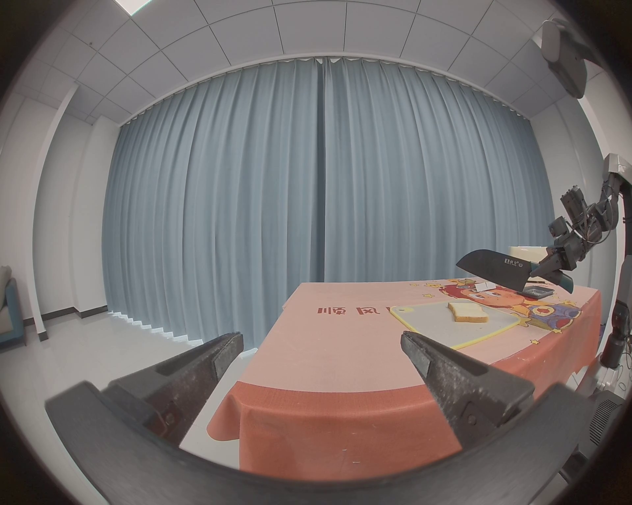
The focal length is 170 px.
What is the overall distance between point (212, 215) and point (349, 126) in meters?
1.282

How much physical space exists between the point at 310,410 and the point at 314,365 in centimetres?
6.9

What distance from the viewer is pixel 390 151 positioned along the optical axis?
3.767 ft

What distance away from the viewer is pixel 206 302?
1.247m

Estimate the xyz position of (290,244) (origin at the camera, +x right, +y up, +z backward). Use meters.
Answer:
(-0.190, 0.054, -1.183)

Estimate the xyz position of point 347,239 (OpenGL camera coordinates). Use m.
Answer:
(0.206, 0.088, -1.183)

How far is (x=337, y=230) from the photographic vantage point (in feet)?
3.863

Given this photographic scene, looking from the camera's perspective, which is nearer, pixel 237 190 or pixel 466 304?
pixel 466 304

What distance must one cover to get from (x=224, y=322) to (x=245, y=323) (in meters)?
0.191

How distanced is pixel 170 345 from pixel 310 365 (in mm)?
1758

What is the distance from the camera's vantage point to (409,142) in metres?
1.140

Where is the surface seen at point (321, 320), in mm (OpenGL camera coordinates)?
(8, -139, -336)

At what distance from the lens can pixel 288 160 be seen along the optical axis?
115.0cm

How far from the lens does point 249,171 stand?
121.0 centimetres

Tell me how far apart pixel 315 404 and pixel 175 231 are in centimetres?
170.1

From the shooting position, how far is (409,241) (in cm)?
114.9

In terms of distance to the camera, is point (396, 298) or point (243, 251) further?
point (243, 251)

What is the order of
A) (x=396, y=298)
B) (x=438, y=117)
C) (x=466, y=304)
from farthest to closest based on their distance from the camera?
(x=438, y=117) > (x=396, y=298) > (x=466, y=304)

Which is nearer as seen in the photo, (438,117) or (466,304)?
(466,304)

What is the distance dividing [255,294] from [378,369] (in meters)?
1.201

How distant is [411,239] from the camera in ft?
3.794

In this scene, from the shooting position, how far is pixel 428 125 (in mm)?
1125

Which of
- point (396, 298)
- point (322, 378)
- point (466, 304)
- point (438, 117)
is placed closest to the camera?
point (322, 378)
